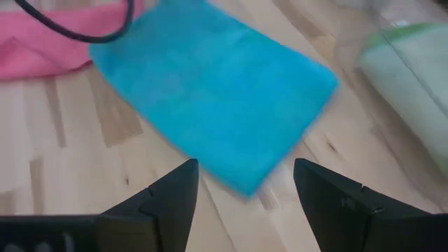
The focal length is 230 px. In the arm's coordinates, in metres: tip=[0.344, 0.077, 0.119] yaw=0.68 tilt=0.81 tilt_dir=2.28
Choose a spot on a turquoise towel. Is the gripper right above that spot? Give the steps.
Turquoise towel: at (231, 93)
Going straight down, the gripper lands at: (239, 203)
Error right in the image ≈ -0.007 m
Error up in the image ≈ 0.134 m
Image right, in the arm's axes = (cos(yaw), sin(yaw)) = (cos(0.68), sin(0.68)) = (0.778, 0.629)
Image up, in the arm's axes = (-sin(yaw), cos(yaw)) = (-0.629, 0.778)
Move = error right × image right + error up × image up = -0.007 × (0.778, 0.629) + 0.134 × (-0.629, 0.778) = (-0.090, 0.100) m
New position = tip + move = (0.344, 0.077) + (-0.090, 0.100) = (0.254, 0.177) m
Distance to move = √((-0.090)² + 0.100²) = 0.135 m
Lined up (within 0.02 m)? 0.135 ≥ 0.02, so no
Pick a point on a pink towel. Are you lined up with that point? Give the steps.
Pink towel: at (39, 53)
Going straight down, the gripper lands at: (239, 203)
Error right in the image ≈ -0.280 m
Error up in the image ≈ 0.203 m
Image right, in the arm's axes = (cos(yaw), sin(yaw)) = (cos(0.68), sin(0.68)) = (0.778, 0.629)
Image up, in the arm's axes = (-sin(yaw), cos(yaw)) = (-0.629, 0.778)
Move = error right × image right + error up × image up = -0.280 × (0.778, 0.629) + 0.203 × (-0.629, 0.778) = (-0.346, -0.018) m
New position = tip + move = (0.344, 0.077) + (-0.346, -0.018) = (-0.002, 0.059) m
Distance to move = √((-0.346)² + (-0.018)²) = 0.346 m
Lined up (within 0.02 m)? 0.346 ≥ 0.02, so no
